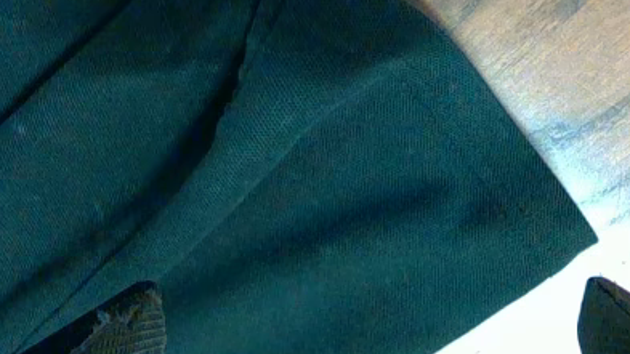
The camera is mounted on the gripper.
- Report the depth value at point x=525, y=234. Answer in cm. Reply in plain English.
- The range from the camera to point x=525, y=234 is 17.1 centimeters.
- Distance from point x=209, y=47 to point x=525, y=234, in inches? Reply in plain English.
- From point x=525, y=234 to point x=209, y=47 it is 4.6 inches.
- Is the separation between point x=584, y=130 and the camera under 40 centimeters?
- yes
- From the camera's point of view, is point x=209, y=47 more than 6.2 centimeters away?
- yes
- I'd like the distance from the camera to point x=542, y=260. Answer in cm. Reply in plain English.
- The camera is separated from point x=542, y=260 by 17.4 centimeters.
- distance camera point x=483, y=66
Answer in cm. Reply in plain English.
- The distance from the camera to point x=483, y=66 is 15.3 centimeters.
